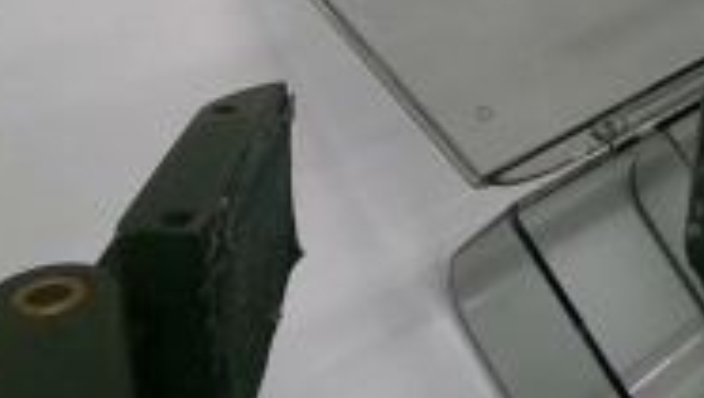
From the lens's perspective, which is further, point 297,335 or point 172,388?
point 297,335

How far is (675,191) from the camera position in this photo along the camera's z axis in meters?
0.218

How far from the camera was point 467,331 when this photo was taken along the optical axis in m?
0.191

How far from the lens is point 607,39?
230 millimetres

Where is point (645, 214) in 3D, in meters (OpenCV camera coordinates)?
(0.078, 0.004, 0.213)

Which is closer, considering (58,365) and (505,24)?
(58,365)

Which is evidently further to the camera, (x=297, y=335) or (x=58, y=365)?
(x=297, y=335)

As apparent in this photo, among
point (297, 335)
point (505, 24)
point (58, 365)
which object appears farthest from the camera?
point (505, 24)

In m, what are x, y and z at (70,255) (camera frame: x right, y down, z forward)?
(-0.058, 0.011, 0.175)

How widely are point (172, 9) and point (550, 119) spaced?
0.329 ft

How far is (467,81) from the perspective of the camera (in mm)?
213

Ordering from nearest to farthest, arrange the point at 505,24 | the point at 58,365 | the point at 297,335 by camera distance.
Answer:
1. the point at 58,365
2. the point at 297,335
3. the point at 505,24

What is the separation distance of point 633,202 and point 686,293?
0.027 metres

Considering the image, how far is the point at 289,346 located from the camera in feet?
0.593

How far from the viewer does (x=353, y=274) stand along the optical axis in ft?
0.621

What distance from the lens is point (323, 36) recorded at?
0.207 m

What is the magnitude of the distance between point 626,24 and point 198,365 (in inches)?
7.68

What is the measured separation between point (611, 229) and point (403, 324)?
62 mm

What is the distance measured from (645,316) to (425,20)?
0.311ft

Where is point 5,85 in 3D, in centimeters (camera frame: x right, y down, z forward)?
(-7.5, -2.5, 18.3)

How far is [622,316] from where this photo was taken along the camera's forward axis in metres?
0.201

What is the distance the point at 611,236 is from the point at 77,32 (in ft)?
0.456

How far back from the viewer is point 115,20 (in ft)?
0.639
